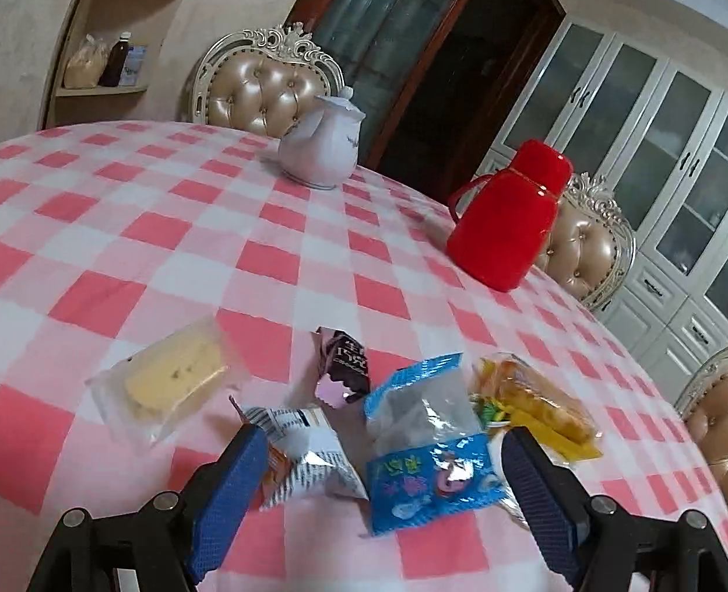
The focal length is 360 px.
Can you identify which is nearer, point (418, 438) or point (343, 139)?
point (418, 438)

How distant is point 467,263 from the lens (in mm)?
517

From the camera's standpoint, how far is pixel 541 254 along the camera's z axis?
1.08 meters

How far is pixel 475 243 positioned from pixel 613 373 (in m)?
0.32

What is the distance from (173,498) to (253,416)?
87 millimetres

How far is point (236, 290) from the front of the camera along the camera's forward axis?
0.26 m

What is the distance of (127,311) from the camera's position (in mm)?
194

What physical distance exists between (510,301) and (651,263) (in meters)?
1.51

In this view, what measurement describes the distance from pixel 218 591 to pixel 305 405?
0.384 ft

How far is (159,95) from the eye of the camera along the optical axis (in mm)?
907

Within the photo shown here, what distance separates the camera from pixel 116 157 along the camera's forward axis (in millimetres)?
372

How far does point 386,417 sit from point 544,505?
107mm

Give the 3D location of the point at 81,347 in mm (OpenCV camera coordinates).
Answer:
(-161, 24, 156)

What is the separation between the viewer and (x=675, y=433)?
0.41m

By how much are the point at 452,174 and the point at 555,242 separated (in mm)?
1345

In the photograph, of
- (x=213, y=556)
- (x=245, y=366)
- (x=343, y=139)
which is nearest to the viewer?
(x=213, y=556)

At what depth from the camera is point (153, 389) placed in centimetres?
14.6

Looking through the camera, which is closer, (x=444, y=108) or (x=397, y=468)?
(x=397, y=468)

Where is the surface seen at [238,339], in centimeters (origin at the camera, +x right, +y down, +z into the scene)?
(-8.1, 2.6, 22.0)

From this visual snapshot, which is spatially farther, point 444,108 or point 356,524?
point 444,108

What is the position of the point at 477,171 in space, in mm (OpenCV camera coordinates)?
(705, -805, 2117)

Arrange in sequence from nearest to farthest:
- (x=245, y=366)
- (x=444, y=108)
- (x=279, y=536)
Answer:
1. (x=279, y=536)
2. (x=245, y=366)
3. (x=444, y=108)

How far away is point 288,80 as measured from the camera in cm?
105.5
